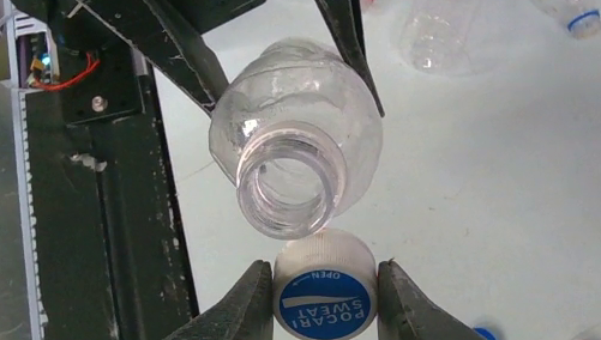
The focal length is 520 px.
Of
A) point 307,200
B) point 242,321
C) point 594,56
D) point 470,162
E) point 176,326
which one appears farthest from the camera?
point 594,56

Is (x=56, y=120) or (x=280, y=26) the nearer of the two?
(x=56, y=120)

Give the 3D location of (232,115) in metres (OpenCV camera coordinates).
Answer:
(-0.024, -0.019, 0.190)

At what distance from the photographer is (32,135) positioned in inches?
19.42

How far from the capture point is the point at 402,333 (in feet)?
0.298

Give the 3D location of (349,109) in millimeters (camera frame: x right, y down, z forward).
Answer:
(17, -21, 180)

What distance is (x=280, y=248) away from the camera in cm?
45.0

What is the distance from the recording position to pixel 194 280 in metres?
0.440

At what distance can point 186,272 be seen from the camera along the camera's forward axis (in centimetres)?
44.7

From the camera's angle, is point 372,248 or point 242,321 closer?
point 242,321

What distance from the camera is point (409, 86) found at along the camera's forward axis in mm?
512

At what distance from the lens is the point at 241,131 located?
0.601 feet

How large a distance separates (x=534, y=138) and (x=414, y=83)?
12.7 cm

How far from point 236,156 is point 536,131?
1.316 feet

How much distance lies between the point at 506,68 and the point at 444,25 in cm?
7.8

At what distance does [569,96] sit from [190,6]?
0.412 metres

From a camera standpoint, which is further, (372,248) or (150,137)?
(150,137)

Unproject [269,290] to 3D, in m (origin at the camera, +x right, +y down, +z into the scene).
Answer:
(-0.008, 0.031, 0.130)

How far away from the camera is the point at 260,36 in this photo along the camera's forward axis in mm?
540

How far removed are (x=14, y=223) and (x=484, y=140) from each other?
0.432m

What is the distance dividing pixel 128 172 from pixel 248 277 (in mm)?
380

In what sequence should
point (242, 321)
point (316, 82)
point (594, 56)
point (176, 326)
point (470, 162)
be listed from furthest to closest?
point (594, 56) → point (470, 162) → point (176, 326) → point (316, 82) → point (242, 321)

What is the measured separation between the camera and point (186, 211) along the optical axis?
0.466 m
